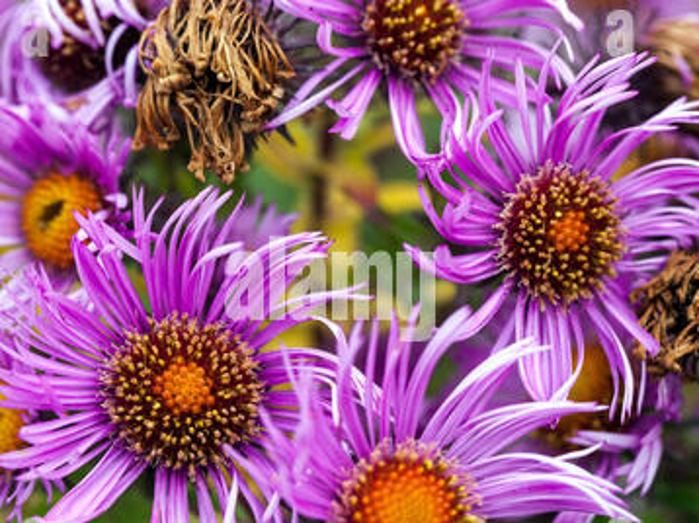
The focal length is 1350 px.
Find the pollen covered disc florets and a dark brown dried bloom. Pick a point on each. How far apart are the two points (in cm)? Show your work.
Pollen covered disc florets: at (182, 393), depth ≈ 13.4 cm
Dark brown dried bloom: at (694, 309), depth ≈ 13.7 cm
Offset in the image plane ≈ 5.2 cm
Depth offset = 13.7 - 13.4 = 0.3 cm
Straight-line distance = √(offset in the image plane² + depth offset²) = √(5.2² + 0.3²) = 5.2 cm
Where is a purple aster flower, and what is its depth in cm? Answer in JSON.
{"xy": [163, 375], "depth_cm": 13.4}
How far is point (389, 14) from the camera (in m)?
0.142
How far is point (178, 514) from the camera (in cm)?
13.4
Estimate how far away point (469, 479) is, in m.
0.135
